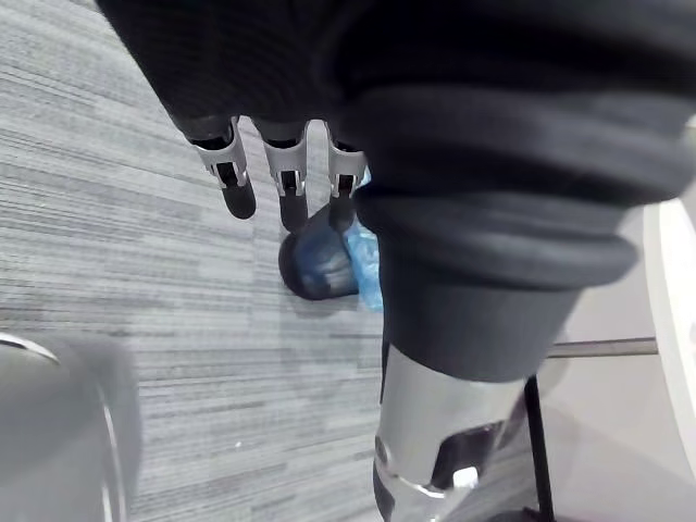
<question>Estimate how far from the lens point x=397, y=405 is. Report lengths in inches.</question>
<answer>3.2 inches, roughly.</answer>
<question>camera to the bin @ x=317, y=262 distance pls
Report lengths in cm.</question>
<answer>Approximately 63.2 centimetres.</answer>
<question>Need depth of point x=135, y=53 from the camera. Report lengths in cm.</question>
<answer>I'd say 7.0 centimetres.</answer>
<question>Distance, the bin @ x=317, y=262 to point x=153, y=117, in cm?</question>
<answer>approx 38.6 centimetres</answer>
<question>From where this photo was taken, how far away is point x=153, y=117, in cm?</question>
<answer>Estimated at 58.4 centimetres.</answer>
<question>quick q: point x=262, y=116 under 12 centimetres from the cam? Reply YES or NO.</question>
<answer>YES</answer>
